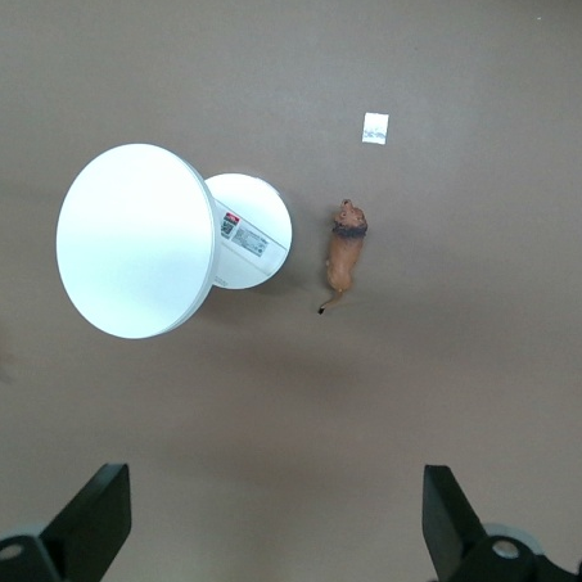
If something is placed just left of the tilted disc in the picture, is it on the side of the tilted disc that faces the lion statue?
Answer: no
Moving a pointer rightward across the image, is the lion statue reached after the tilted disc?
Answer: yes
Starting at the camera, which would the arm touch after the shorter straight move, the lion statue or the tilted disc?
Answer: the tilted disc
